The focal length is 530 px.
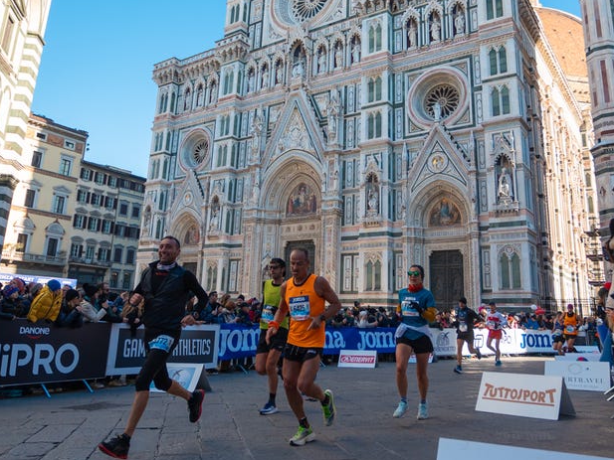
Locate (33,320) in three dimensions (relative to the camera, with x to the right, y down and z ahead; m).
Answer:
(-4.11, 1.35, 7.72)

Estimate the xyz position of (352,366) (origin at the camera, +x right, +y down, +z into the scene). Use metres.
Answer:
(1.18, 3.61, 14.74)

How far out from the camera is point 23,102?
16551 millimetres

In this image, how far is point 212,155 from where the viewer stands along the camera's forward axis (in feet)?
107

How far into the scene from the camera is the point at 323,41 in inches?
1197

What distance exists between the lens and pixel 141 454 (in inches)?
181

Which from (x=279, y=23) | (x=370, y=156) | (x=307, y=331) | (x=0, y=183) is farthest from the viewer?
(x=279, y=23)

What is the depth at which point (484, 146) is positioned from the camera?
79.7 feet

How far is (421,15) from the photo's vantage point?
27508 millimetres

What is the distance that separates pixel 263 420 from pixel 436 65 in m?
23.7

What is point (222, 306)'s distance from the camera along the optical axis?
15.5 m

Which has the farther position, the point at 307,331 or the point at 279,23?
the point at 279,23

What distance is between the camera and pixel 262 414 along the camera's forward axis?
22.5 feet

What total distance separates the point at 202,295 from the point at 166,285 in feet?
1.13

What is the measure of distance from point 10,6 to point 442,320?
1856 cm

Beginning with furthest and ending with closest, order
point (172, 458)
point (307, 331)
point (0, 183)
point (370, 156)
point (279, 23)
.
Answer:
point (279, 23) → point (370, 156) → point (0, 183) → point (307, 331) → point (172, 458)

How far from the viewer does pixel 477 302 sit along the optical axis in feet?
75.7

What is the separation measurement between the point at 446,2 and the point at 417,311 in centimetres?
2444

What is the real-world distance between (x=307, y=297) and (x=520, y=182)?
19.6 metres

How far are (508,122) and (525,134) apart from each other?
1.06 metres

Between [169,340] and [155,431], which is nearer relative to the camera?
[169,340]

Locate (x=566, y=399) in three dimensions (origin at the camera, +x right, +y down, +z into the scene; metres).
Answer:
(3.17, 2.06, 7.05)

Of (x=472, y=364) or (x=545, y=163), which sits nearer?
(x=472, y=364)
